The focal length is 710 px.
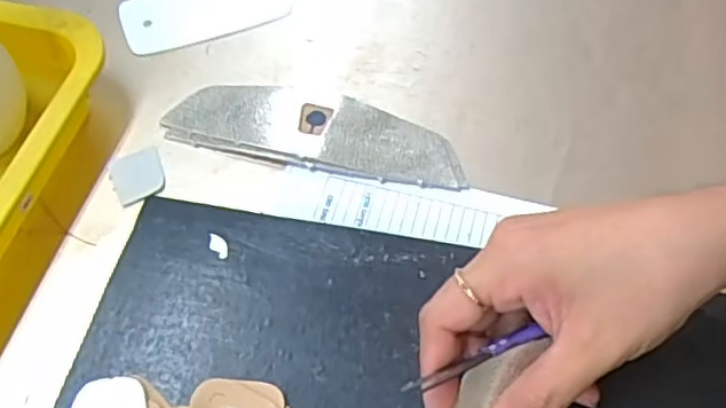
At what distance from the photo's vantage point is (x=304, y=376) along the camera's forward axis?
0.31 meters

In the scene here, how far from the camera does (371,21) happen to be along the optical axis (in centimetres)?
45.2

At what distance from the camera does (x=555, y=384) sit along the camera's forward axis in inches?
10.35

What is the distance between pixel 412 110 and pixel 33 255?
0.716ft

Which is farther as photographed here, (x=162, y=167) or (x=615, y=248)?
(x=162, y=167)

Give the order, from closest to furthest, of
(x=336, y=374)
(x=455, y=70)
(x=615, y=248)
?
(x=615, y=248) → (x=336, y=374) → (x=455, y=70)

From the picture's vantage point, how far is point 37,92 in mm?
407

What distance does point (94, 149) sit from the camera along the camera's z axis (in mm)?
395

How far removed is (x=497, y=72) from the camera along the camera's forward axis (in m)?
0.44

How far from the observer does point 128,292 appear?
1.077 ft

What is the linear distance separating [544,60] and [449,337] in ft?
0.76

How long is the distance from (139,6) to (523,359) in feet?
1.07

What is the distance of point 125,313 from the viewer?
0.32 metres

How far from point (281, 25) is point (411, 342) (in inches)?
9.06

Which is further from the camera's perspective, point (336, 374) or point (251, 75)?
point (251, 75)

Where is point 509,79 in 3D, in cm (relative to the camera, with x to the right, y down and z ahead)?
(8.8, -7.5, 43.3)

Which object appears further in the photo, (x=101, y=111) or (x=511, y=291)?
(x=101, y=111)

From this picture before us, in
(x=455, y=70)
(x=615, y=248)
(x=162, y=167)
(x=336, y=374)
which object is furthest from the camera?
(x=455, y=70)

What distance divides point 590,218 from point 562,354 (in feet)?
0.17

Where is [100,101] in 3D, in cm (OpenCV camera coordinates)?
(-15.1, -5.9, 41.1)

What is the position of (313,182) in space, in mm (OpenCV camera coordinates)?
(-27, -12, 391)

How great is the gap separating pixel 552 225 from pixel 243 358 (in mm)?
144

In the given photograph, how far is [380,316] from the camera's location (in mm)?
325
